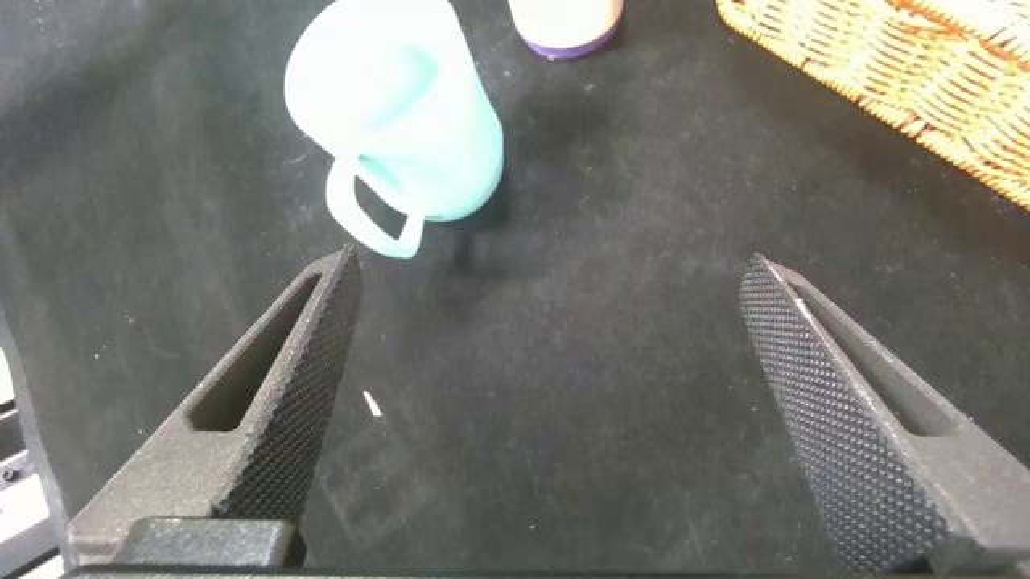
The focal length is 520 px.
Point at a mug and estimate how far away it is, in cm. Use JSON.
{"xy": [424, 143], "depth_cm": 21.6}
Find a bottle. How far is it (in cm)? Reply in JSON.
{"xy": [567, 26], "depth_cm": 28.2}
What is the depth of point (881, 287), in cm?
21.9
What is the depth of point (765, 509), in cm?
20.9
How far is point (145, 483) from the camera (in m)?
0.07
